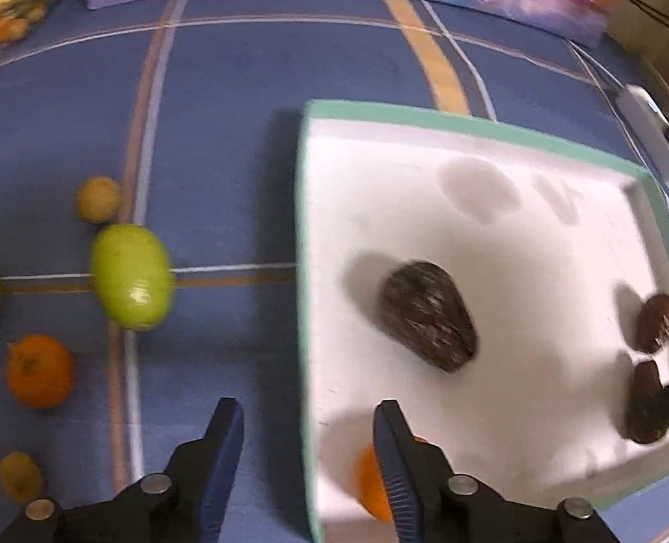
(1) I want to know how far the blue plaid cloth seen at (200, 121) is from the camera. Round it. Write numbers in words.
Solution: twenty-three centimetres
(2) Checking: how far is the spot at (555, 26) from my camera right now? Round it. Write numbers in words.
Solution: thirty-six centimetres
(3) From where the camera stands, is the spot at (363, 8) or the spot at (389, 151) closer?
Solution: the spot at (389, 151)
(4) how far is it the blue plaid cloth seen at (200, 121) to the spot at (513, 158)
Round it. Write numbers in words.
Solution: twenty-one centimetres
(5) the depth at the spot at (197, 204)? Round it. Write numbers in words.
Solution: twenty-one centimetres
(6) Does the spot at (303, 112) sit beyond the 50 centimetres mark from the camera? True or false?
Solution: false
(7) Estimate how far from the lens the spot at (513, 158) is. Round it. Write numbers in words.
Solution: twenty-five centimetres
